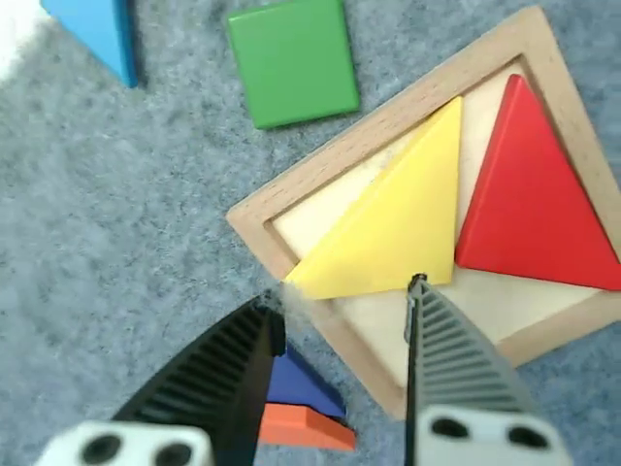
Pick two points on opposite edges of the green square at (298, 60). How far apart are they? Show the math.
Real span ~ 3.5 cm
Edges: (239, 72), (350, 50)
Span in pixels = sqrt((350 - 239)**2 + (72 - 50)**2) = 113 px
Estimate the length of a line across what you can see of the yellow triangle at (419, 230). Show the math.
Real span ~ 4.2 cm
Edges: (367, 184), (453, 260)
Span in pixels = sqrt((453 - 367)**2 + (260 - 184)**2) = 115 px
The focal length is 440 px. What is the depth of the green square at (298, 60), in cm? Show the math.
Distance from the camera = focal length * real span / span in pixels = 440 * 3.5 / 113 = 13.6 cm
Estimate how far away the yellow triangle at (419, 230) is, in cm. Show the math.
Distance from the camera = focal length * real span / span in pixels = 440 * 4.2 / 115 = 16.1 cm
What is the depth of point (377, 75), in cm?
14.4
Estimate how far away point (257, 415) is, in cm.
10.3
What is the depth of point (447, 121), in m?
0.139
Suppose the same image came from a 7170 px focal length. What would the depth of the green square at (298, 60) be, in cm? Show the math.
Distance from the camera = focal length * real span / span in pixels = 7170 * 3.5 / 113 = 222.1 cm
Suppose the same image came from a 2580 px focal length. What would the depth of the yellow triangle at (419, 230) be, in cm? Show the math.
Distance from the camera = focal length * real span / span in pixels = 2580 * 4.2 / 115 = 94.2 cm
